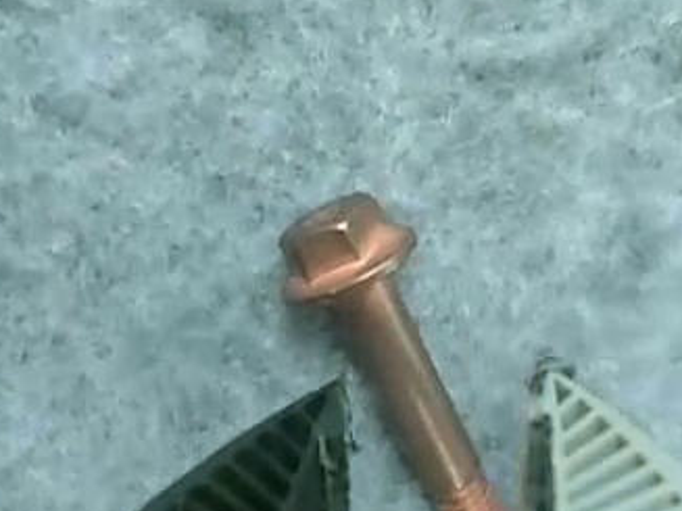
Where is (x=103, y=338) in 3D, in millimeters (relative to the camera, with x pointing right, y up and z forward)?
(-35, -12, 139)

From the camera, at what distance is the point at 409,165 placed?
0.459 ft

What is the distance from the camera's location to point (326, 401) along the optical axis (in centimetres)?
13.0

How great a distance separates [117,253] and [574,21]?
0.075 meters

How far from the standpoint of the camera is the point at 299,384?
0.468ft

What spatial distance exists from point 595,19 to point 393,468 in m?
0.075

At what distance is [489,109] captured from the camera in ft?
0.459

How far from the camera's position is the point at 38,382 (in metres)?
0.139

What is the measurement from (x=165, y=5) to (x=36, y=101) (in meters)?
0.022

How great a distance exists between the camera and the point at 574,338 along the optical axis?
0.146m

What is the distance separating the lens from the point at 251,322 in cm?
14.1

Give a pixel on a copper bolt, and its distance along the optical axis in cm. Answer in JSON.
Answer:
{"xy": [347, 249], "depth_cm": 12.6}

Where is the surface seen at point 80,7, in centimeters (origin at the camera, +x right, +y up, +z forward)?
(-3.6, 3.4, 13.3)

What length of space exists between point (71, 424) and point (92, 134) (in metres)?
0.043

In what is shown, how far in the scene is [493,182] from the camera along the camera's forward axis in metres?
0.142
